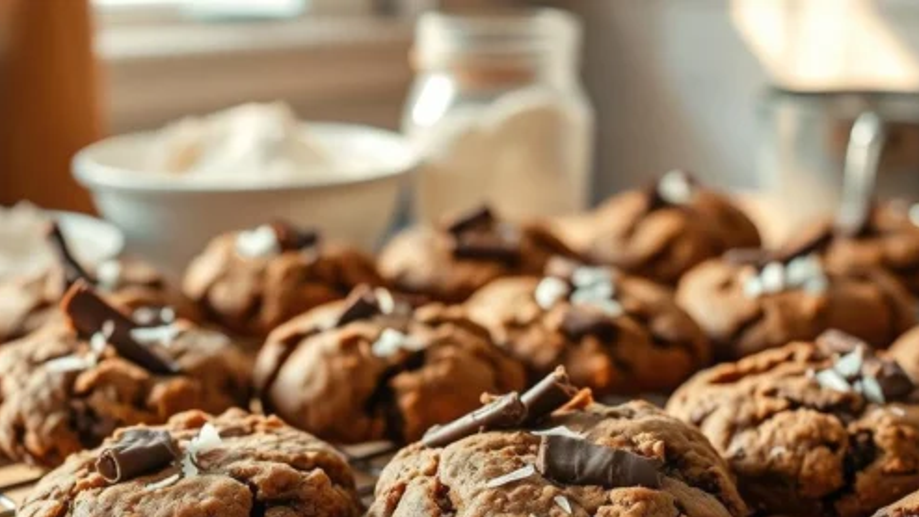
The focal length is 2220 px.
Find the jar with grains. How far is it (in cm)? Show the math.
Pixel: (499, 114)
Endpoints: (490, 13), (510, 218)
Size in the image = √((510 - 490)² + (218 - 13)²) = 206 px
Physical size ≈ 8.5 cm
Distance from the camera = focal length × physical size / size in the image = 2220 × 8.5 / 206 = 91.6 cm
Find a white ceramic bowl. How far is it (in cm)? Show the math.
Pixel: (226, 209)
Endpoints: (95, 205), (400, 186)
Size in the image = √((400 - 95)² + (205 - 186)²) = 306 px
Physical size ≈ 11.6 cm
Distance from the camera = focal length × physical size / size in the image = 2220 × 11.6 / 306 = 84.2 cm
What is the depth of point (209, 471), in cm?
56.9
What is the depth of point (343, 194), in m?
0.84
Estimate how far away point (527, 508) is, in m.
0.54
